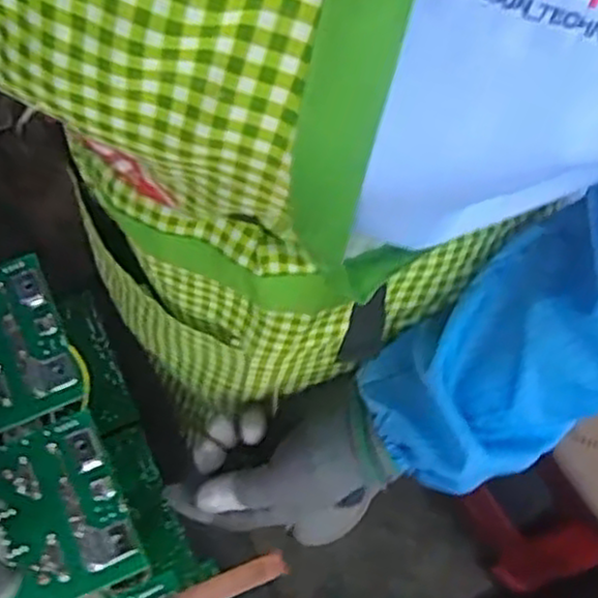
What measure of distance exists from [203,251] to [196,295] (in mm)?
56

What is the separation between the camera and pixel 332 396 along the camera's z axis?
487mm

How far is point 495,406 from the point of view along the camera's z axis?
1.332 ft

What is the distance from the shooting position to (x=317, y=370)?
0.485 metres

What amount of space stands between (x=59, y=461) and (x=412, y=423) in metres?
0.231

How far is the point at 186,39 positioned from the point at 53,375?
1.110ft

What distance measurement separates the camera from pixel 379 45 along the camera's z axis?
0.653 ft

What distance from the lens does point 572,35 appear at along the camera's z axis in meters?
0.183

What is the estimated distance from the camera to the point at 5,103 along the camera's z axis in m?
1.454

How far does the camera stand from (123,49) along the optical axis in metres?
0.221

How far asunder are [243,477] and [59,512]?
12.1 cm

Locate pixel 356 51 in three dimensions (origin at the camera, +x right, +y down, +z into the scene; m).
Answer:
(0.015, -0.062, 0.202)

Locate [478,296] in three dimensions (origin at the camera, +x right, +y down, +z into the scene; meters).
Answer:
(0.099, 0.001, 0.414)

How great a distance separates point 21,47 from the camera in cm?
24.0

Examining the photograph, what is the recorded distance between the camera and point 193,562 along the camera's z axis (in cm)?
54.1

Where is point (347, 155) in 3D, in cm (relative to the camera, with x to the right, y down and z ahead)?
(1.4, -4.0, 22.5)
